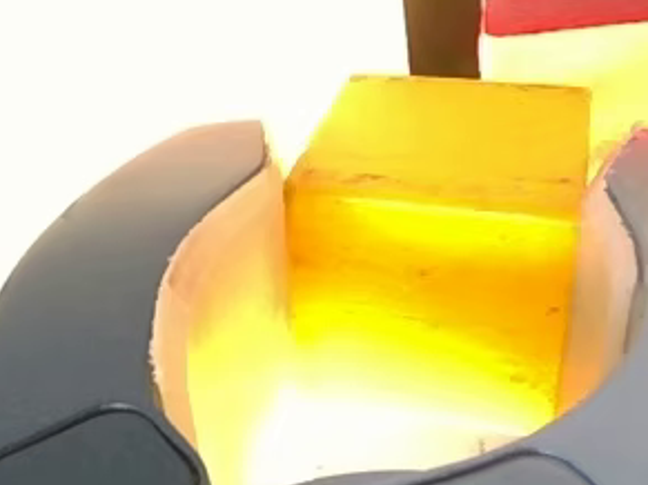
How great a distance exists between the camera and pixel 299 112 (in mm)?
222

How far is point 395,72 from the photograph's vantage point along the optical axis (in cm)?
21.1

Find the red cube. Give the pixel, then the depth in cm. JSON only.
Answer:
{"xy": [600, 5], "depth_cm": 16.6}

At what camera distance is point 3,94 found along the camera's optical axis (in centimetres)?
23.4

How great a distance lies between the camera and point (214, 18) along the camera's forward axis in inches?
8.36

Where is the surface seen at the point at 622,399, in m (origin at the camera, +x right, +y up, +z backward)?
(0.023, -0.012, -0.068)

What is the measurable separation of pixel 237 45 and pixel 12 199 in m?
0.087

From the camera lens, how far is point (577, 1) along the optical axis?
0.563 feet

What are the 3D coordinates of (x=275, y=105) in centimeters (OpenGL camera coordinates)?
(-1.3, 3.5, -22.2)

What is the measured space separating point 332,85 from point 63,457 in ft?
0.517

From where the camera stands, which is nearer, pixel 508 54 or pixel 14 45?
pixel 508 54

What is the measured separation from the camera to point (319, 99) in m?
0.219

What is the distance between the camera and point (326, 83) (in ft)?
0.710

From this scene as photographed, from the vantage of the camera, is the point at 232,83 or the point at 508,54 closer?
the point at 508,54

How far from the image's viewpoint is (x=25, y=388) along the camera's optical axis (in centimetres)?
7.8

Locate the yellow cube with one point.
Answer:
[442, 201]

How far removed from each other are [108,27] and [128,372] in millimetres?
160
